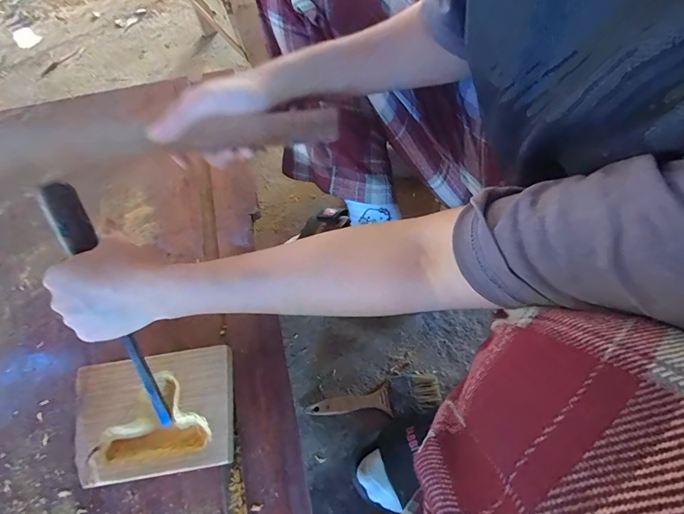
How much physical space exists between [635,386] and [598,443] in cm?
2.7

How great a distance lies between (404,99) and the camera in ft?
1.407

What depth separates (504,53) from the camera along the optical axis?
25.5 centimetres

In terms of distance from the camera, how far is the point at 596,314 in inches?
6.54

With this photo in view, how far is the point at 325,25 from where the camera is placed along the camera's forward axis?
414 millimetres

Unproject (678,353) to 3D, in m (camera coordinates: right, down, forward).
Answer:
(0.111, 0.032, 0.125)

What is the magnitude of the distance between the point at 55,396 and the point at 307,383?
29.6cm

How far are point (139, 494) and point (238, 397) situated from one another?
114mm

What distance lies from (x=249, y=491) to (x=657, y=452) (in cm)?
33.7

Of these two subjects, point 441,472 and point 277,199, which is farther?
point 277,199

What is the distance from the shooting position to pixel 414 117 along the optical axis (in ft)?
1.430

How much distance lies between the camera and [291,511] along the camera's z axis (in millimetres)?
332

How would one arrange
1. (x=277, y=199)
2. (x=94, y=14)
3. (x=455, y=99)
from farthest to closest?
(x=94, y=14) → (x=277, y=199) → (x=455, y=99)

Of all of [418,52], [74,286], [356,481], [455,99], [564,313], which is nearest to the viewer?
[564,313]

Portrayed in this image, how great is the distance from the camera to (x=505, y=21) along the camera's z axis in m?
0.245

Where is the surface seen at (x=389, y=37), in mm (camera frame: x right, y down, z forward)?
(45, -206, 355)

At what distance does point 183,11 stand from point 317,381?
1.024m

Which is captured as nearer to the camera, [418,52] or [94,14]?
[418,52]

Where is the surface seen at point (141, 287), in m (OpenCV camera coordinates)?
(-0.168, 0.025, 0.316)

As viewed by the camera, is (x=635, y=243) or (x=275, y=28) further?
(x=275, y=28)

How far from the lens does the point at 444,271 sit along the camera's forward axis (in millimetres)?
255

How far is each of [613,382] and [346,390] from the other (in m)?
0.460

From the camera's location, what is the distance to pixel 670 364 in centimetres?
11.9
